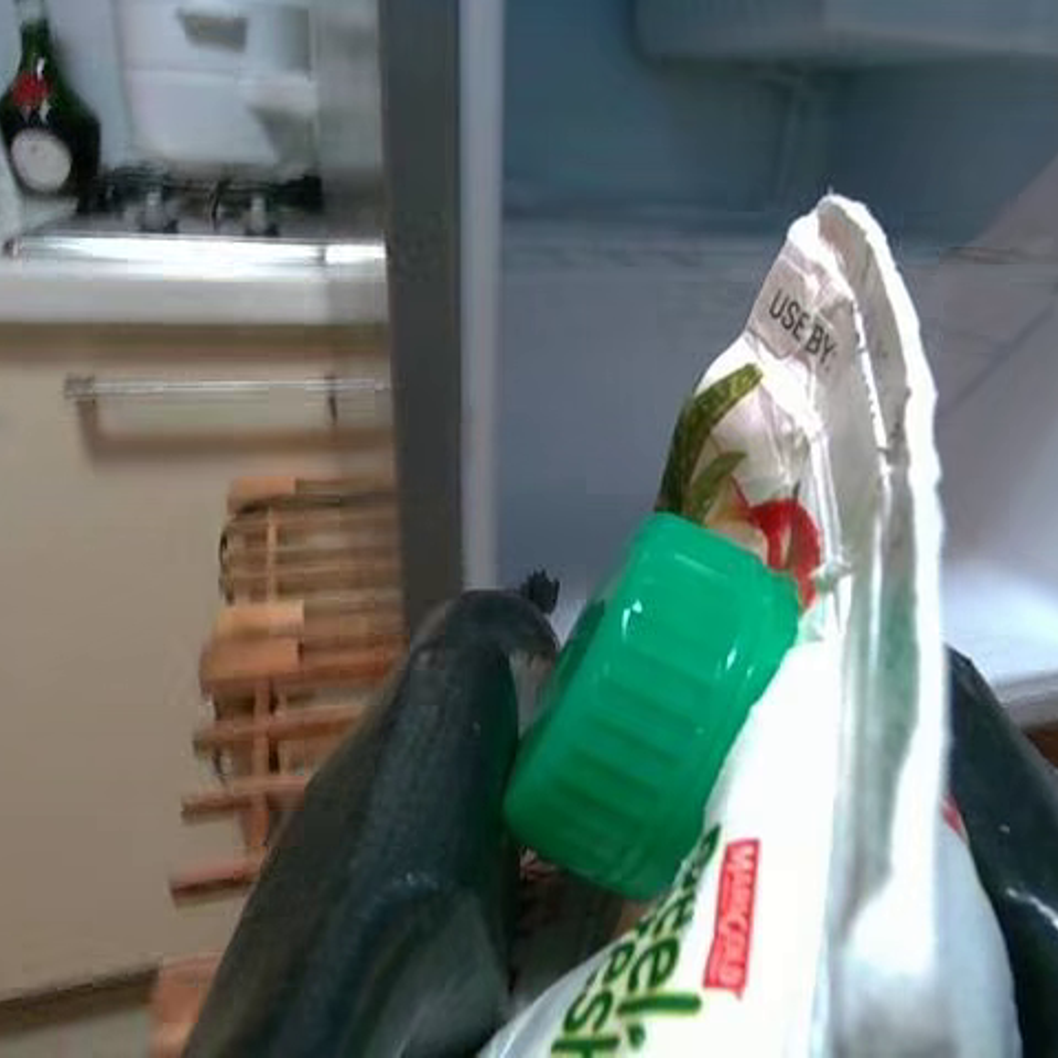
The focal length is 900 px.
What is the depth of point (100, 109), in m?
0.915
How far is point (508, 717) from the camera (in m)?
0.072
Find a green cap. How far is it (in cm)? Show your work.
Location: (666, 662)
Edges: (569, 869), (729, 540)
Apparent size = sqrt((729 - 569)^2 + (869 - 540)^2) = 366 px
Actual size ≈ 2.9 cm
Depth = focal length * actual size / apparent size = 900 * 2.9 / 366 = 7.1 cm
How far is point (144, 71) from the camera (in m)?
0.878
